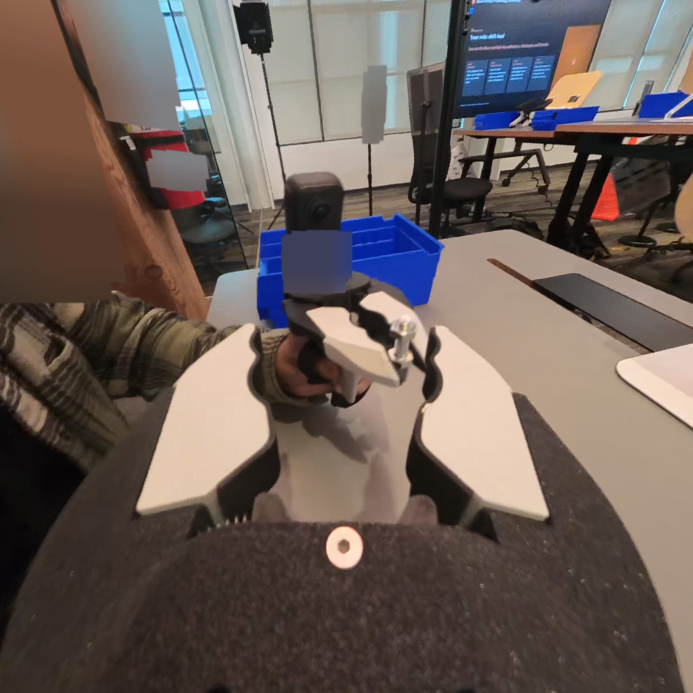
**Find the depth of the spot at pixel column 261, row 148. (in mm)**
Around 4012 mm

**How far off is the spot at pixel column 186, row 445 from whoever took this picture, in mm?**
Around 70 mm

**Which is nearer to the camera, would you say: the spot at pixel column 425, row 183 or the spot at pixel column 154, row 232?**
The spot at pixel column 154, row 232

